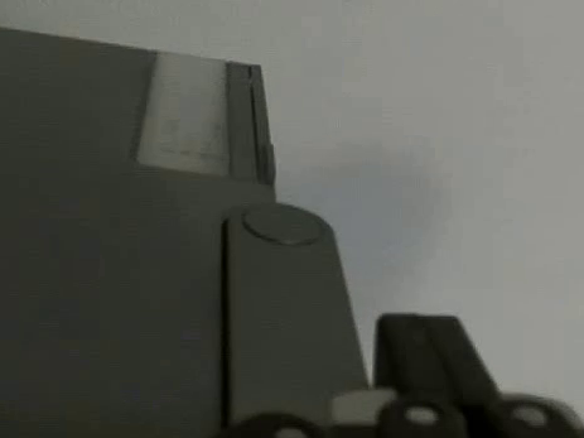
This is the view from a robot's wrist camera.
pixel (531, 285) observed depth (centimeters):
89
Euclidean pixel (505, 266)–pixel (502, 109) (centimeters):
17
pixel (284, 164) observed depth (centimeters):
81
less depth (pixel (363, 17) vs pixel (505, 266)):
pixel (363, 17)
